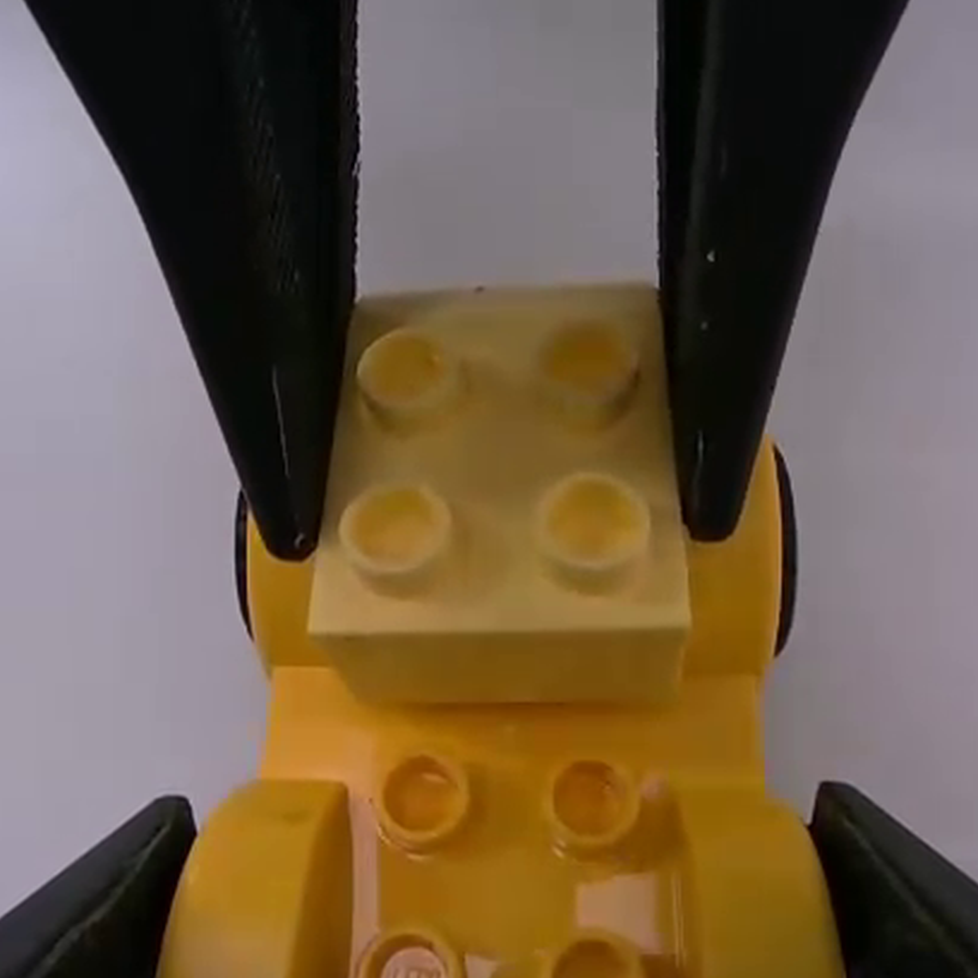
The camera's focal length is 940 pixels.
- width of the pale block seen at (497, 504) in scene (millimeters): 33
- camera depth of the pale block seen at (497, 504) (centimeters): 8.9
